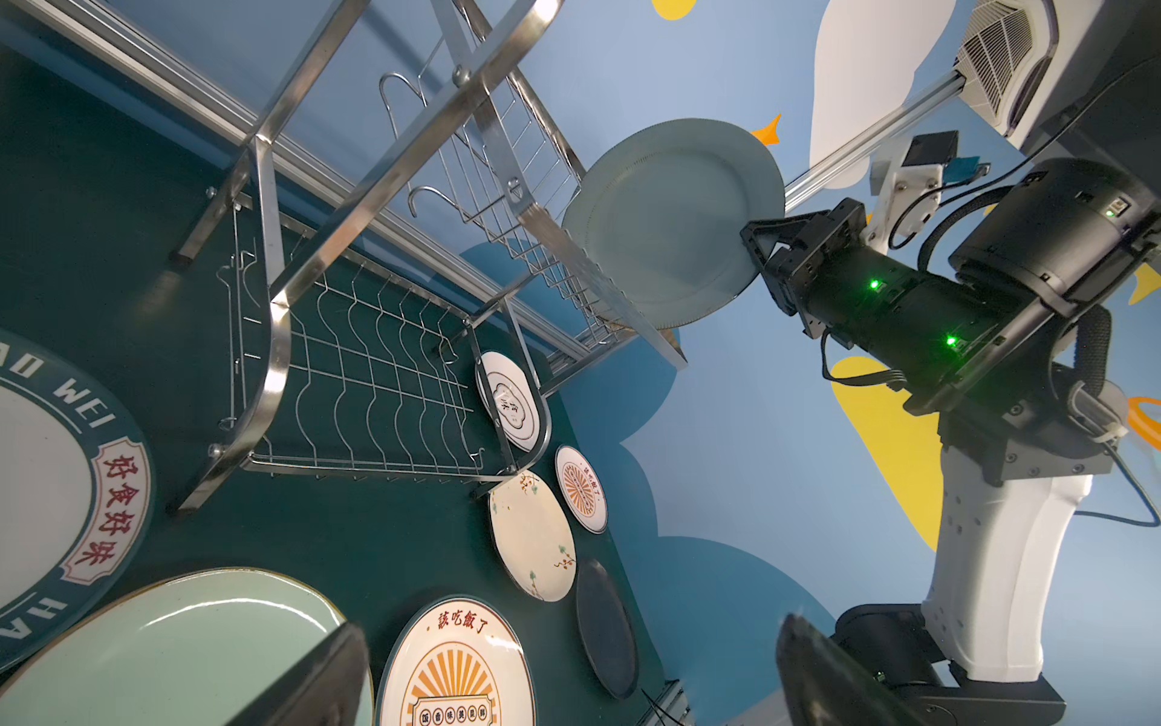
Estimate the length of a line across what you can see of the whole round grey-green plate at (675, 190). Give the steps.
Physical size ≈ 16.8 cm
Edges: (621, 141), (751, 281)
Apparent size = √((751 − 621)² + (281 − 141)²) = 191 px
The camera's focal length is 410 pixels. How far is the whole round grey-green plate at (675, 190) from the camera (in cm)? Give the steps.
Distance = focal length × physical size / apparent size = 410 × 16.8 / 191 = 36.1 cm
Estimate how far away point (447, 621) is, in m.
0.408
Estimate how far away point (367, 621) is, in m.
0.357
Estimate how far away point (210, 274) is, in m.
0.374
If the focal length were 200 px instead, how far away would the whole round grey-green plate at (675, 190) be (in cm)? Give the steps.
Distance = focal length × physical size / apparent size = 200 × 16.8 / 191 = 17.6 cm
